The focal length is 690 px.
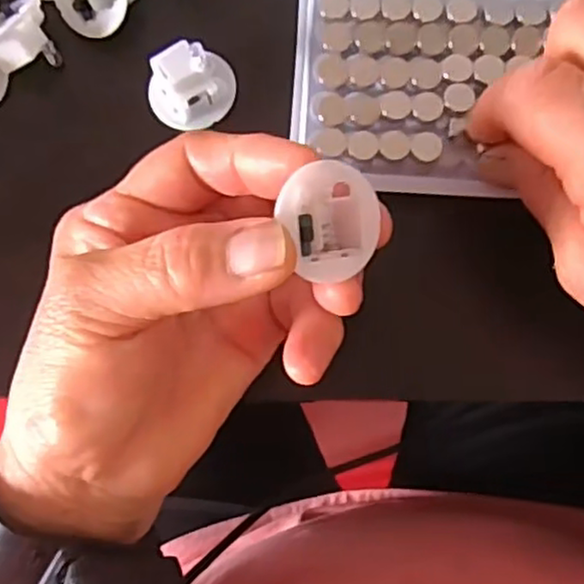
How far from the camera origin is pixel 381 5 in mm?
272

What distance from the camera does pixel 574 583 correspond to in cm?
25.4

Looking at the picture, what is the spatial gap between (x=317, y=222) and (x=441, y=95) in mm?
96

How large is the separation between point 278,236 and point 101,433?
8.2 centimetres

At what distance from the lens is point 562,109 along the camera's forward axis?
195 millimetres

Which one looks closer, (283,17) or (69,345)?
(69,345)

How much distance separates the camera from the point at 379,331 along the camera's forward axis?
321 mm

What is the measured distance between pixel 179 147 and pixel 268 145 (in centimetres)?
3.3

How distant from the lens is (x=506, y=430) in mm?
438

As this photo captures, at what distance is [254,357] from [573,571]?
6.12 inches

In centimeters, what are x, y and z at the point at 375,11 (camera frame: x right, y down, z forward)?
(3.1, -10.4, 27.2)

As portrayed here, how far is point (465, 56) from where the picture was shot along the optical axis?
26.7 cm

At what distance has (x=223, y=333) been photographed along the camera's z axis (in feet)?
0.761

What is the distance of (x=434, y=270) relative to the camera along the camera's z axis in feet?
1.031

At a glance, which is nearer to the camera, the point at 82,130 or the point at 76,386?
the point at 76,386

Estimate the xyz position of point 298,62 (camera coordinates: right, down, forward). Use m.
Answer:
(0.002, -0.086, 0.271)

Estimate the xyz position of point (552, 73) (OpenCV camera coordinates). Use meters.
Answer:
(0.073, -0.061, 0.203)

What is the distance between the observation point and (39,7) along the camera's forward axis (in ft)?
0.893

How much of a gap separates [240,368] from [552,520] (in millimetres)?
196

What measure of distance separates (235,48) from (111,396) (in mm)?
151
